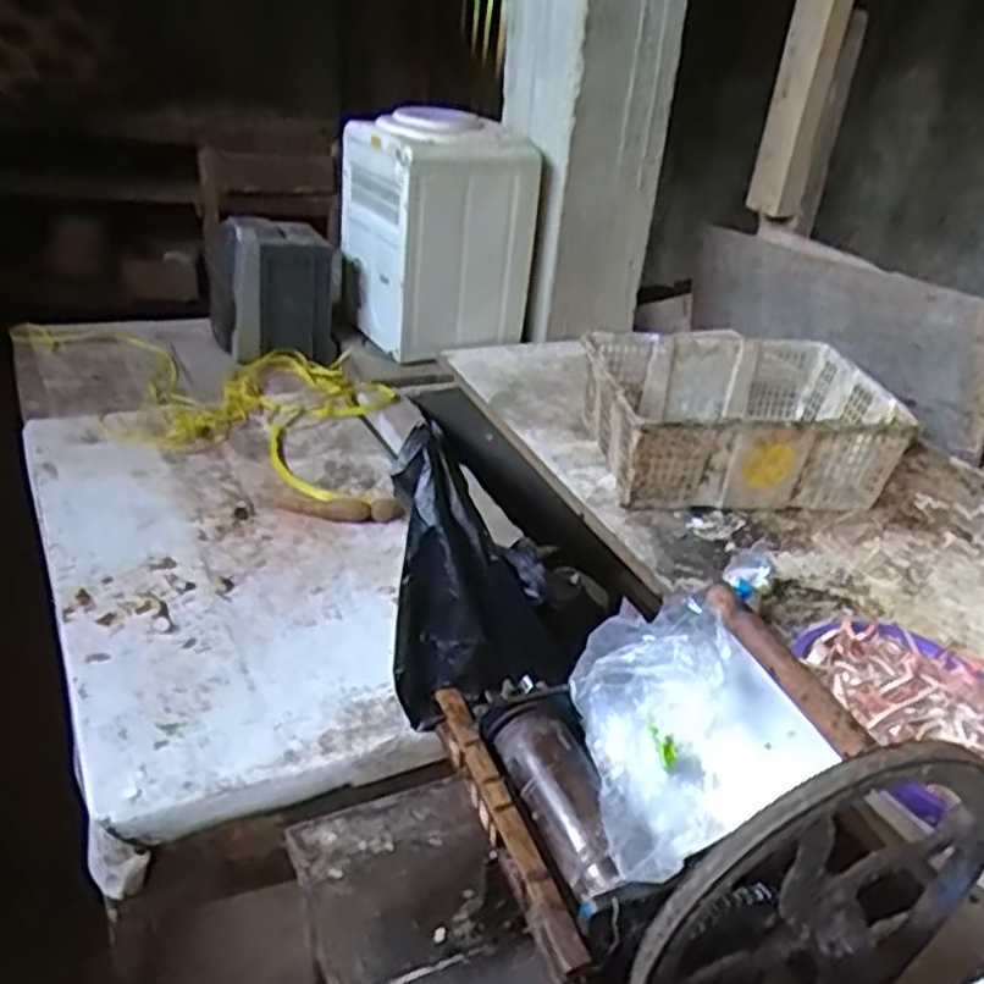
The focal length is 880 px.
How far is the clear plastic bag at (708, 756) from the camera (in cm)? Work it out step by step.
Endpoints: (620, 878), (825, 737)
Physical size ≈ 16.8 cm
Size in the image = √((825 − 620)² + (878 − 737)²) = 249 px
Distance = focal length × physical size ÷ size in the image = 880 × 16.8 ÷ 249 = 59.4 cm
